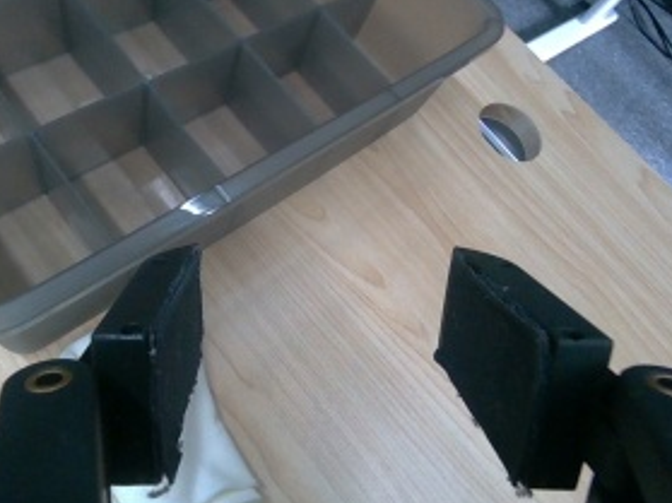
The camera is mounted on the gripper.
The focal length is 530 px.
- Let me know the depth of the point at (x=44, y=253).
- 23.5 cm.
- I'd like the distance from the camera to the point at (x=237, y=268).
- 26.8 cm.
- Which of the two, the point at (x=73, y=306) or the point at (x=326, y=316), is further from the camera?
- The point at (x=326, y=316).
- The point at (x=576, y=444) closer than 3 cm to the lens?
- No.
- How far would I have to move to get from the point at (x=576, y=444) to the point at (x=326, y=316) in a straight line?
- 20.2 cm.
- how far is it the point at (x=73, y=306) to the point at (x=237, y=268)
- 9.2 cm.
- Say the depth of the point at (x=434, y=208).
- 33.2 cm.
